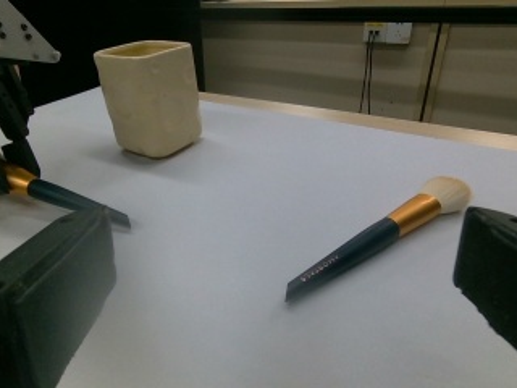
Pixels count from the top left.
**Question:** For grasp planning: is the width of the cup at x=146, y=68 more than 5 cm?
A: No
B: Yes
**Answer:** B

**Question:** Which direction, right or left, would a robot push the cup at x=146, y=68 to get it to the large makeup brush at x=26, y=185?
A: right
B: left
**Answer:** B

